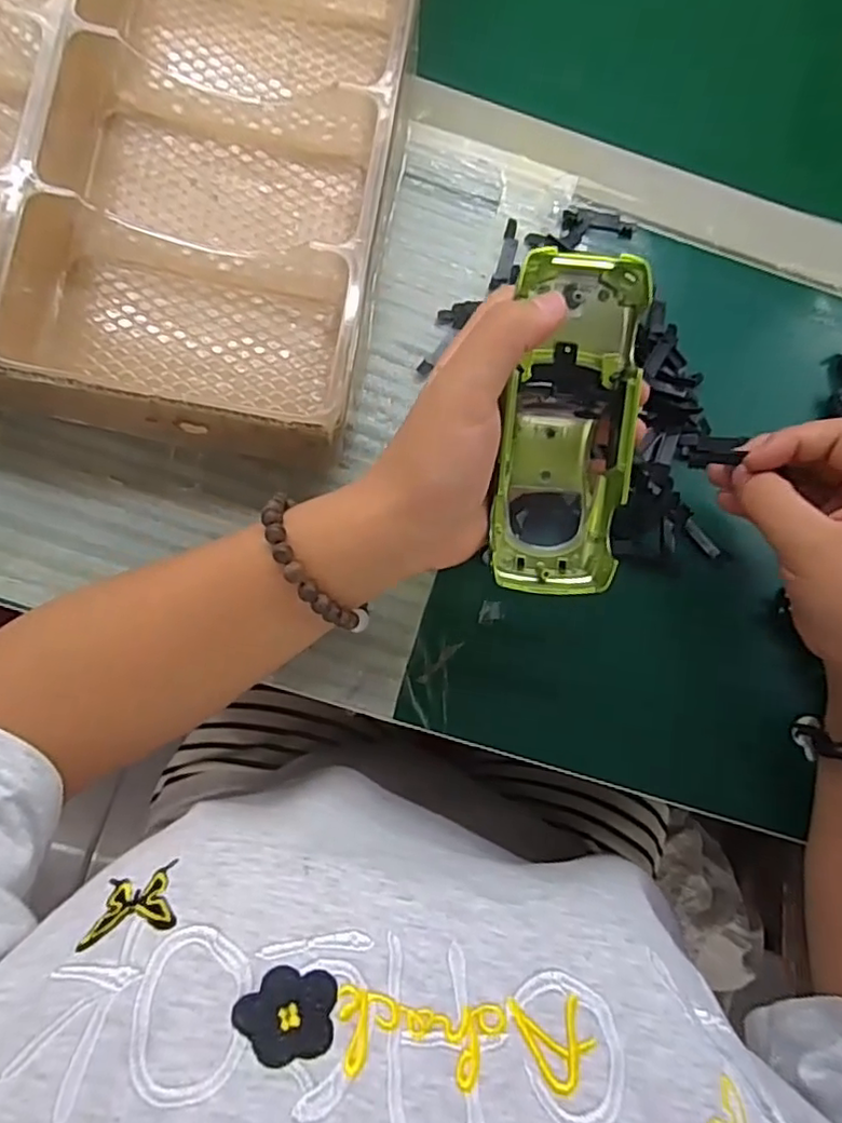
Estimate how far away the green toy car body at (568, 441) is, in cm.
27.2
